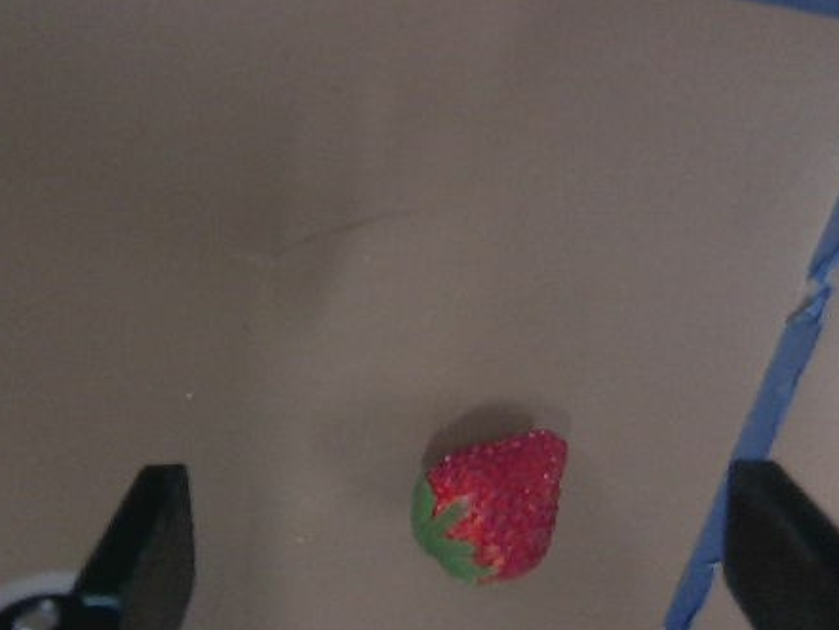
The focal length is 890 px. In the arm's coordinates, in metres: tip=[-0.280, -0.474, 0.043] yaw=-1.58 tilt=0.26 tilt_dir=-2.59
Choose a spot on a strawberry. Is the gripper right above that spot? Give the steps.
Strawberry: pixel (487, 499)
Where the gripper would land: (419, 361)
Gap right in the picture ≈ 0.011 m
Gap up in the picture ≈ -0.022 m
Picture right, in the arm's axes = (cos(yaw), sin(yaw)) = (cos(-1.58), sin(-1.58)) = (-0.009, -1.000)
Picture up, in the arm's axes = (-sin(yaw), cos(yaw)) = (1.000, -0.009)
Move = gap right · picture right + gap up · picture up = 0.011 · (-0.009, -1.000) + (-0.022) · (1.000, -0.009) = (-0.022, -0.011) m
New position = tip + move = (-0.280, -0.474) + (-0.022, -0.011) = (-0.302, -0.485) m
Distance to move = √((-0.022)² + (-0.011)²) = 0.025 m
Lined up (within 0.02 m)? 0.025 ≥ 0.02, so no
